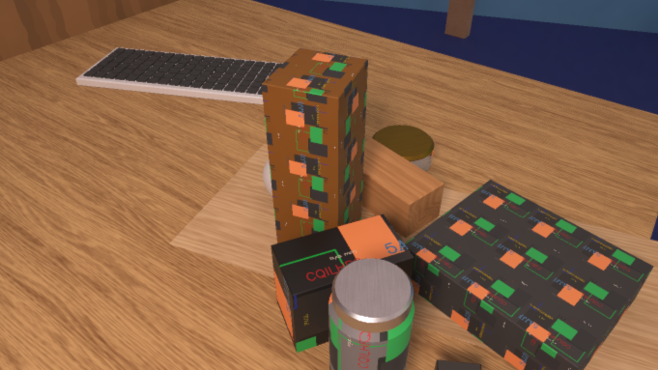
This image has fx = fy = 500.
Say how far the box at (316, 141) is from the jar at (369, 339). In cm, please.
17.8
At what distance from the camera does the jar at (369, 339) appear in cm?
33.3
Which is closer to where the photo was taken from, the point at (357, 346) or the box at (316, 141)?
point at (357, 346)
